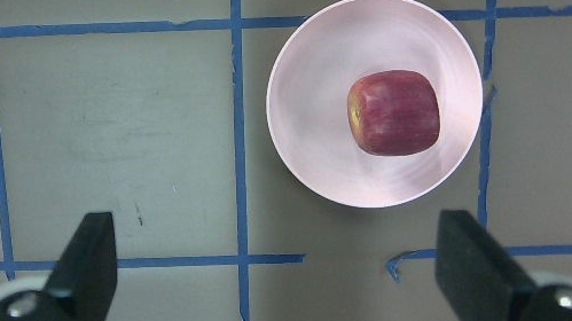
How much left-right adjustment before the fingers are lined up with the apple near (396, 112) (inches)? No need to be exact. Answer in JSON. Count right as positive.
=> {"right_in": 4}
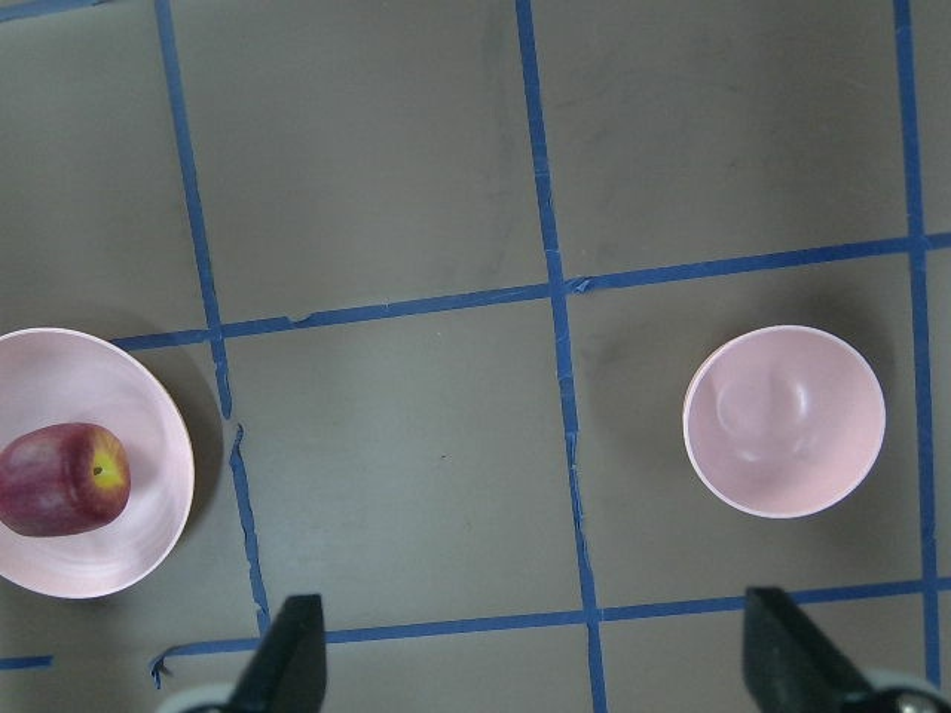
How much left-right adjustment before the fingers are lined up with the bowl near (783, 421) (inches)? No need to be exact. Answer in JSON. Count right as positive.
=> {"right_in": 8}
